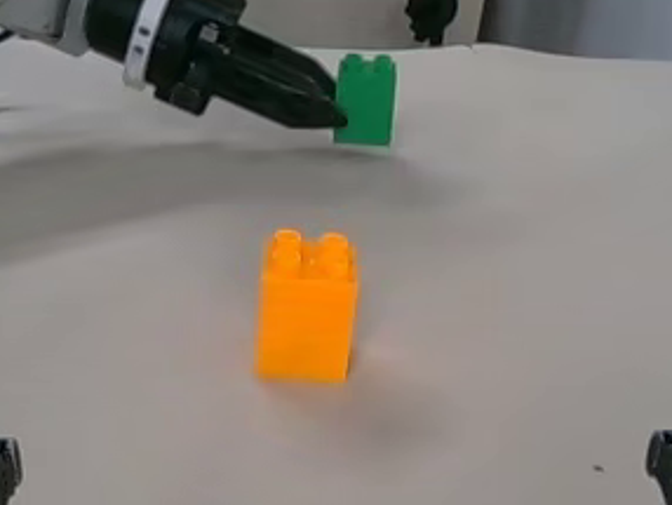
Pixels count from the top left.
If the photo were flipped upside down, which of the orange-yellow cube at (306, 299) or the green cube at (365, 81) would end up nearer the bottom edge? the green cube
Which of the orange-yellow cube at (306, 299) or the green cube at (365, 81) would a ball rolled straight from the camera at constant speed take longer to hit, if aimed at each in turn? the green cube
Going from the bottom of the image toward the top, which do you get to later: the orange-yellow cube at (306, 299) or the green cube at (365, 81)? the green cube
